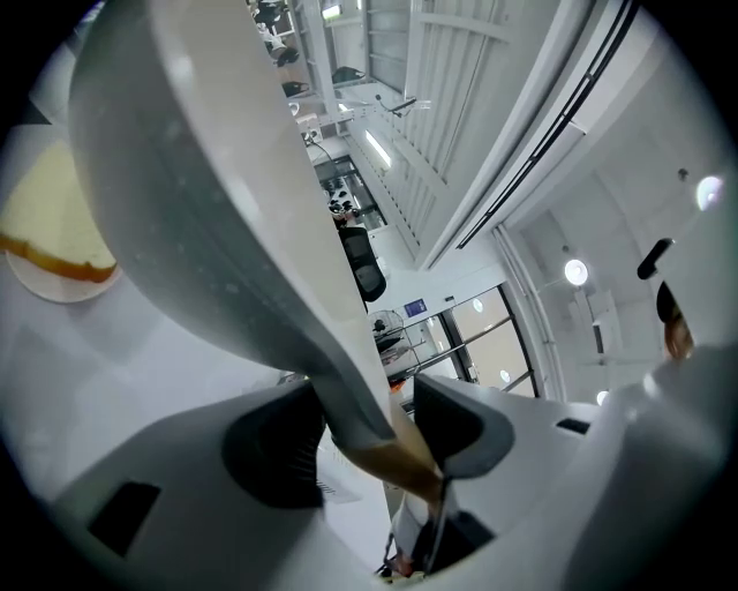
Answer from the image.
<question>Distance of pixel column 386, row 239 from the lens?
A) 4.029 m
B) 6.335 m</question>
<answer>A)</answer>
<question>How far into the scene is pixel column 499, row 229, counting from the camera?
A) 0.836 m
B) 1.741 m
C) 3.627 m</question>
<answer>C)</answer>
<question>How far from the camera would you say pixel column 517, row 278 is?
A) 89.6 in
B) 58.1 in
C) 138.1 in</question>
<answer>C)</answer>
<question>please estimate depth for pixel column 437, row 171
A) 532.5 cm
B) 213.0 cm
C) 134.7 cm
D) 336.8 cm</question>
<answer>B)</answer>
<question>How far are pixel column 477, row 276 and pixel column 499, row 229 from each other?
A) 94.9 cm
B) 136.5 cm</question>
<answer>B)</answer>
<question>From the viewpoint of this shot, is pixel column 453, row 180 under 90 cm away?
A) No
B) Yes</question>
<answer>A)</answer>
